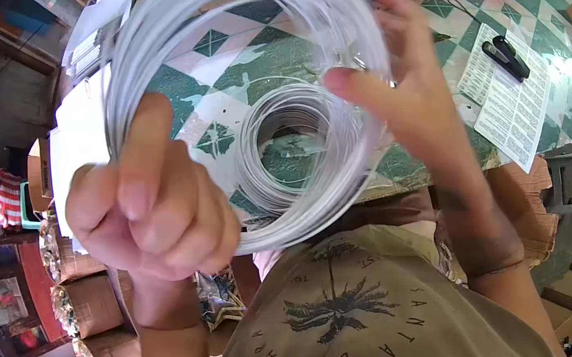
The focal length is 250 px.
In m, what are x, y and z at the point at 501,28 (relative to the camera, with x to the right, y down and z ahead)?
(0.484, -0.367, 0.347)

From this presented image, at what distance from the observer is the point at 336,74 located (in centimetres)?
15.9

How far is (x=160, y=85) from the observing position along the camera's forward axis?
0.48 m

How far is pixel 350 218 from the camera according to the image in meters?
0.55

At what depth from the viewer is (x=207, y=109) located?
0.46 meters

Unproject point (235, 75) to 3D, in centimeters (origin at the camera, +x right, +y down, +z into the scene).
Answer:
(-10.4, -19.8, 45.6)

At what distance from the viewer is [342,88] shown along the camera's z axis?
0.16 metres

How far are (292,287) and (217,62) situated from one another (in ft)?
1.43

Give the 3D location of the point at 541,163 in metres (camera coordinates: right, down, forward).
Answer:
(0.864, -0.051, 0.529)

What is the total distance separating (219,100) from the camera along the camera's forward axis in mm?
454

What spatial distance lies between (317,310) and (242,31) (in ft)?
1.69

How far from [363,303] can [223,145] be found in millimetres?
346

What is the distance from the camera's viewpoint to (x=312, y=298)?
291 millimetres

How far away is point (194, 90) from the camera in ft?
1.53

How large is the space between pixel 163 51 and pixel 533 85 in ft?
2.82

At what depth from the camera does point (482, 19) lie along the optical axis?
0.36 metres

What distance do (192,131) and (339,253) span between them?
0.34m

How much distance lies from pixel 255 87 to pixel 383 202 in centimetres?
36.4
